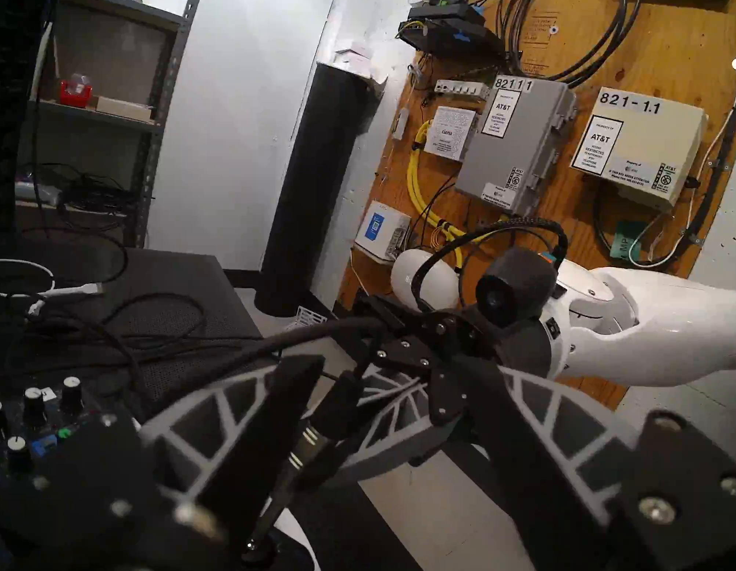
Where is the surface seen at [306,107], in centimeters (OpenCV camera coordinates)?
(-28.4, -80.0, 155.1)

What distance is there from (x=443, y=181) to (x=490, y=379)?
4.039ft

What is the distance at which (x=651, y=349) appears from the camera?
25.4cm

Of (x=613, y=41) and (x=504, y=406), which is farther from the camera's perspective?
(x=613, y=41)

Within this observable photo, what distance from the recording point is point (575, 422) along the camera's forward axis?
0.073 m

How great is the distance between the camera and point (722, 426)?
0.665 metres

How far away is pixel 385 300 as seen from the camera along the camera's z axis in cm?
23.5

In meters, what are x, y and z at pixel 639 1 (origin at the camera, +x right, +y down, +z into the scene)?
(0.701, -0.738, 0.696)

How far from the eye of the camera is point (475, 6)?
1.125 meters

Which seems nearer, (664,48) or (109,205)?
(664,48)

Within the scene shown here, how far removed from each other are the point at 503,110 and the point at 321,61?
1.075m

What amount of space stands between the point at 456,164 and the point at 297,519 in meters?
1.176

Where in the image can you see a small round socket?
[254,558]

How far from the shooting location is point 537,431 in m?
0.073

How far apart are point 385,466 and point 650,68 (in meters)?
1.142

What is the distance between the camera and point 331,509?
25.1cm

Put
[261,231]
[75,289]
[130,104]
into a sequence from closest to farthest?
[75,289]
[130,104]
[261,231]

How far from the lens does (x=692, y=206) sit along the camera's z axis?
709 millimetres
